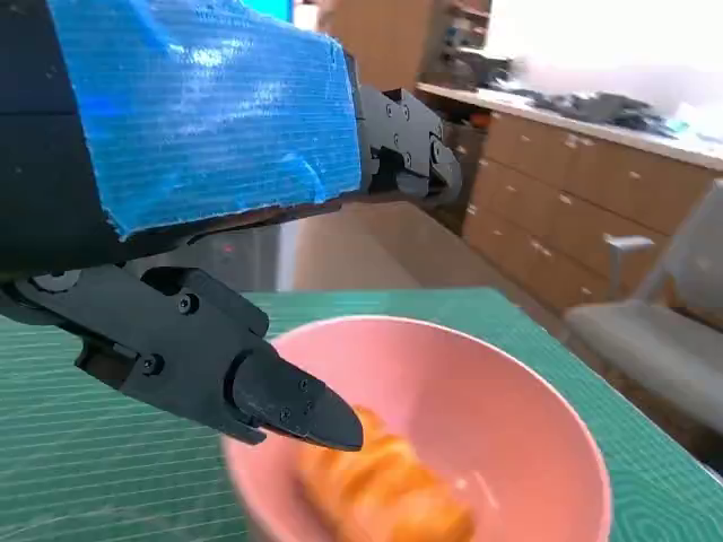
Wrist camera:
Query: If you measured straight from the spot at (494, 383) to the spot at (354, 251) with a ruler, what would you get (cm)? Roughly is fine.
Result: around 221 cm
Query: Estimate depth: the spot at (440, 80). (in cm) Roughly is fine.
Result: around 340 cm
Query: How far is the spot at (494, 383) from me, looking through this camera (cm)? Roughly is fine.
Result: around 30 cm
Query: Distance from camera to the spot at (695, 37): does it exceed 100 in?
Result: no
